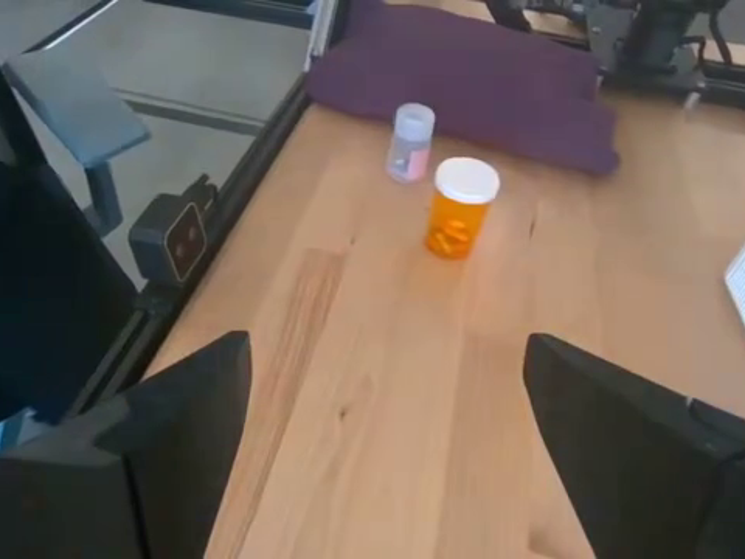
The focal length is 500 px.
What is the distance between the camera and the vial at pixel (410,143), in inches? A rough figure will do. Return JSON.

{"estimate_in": 16}

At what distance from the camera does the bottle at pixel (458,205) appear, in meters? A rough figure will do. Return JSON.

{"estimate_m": 0.35}

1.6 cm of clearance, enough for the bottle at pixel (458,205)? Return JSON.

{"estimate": false}

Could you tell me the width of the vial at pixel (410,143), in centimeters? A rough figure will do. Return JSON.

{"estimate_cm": 3}

